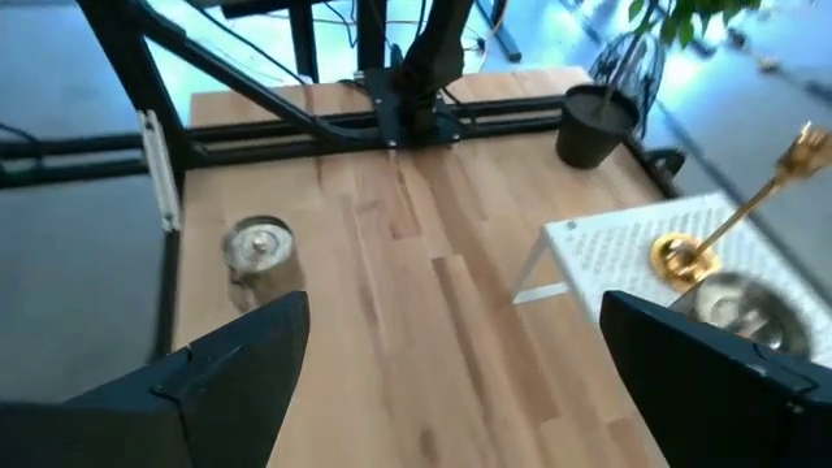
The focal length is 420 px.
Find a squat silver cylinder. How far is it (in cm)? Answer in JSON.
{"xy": [258, 242], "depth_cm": 46.0}
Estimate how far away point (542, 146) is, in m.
0.74
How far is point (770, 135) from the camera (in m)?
2.28
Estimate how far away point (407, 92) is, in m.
0.64
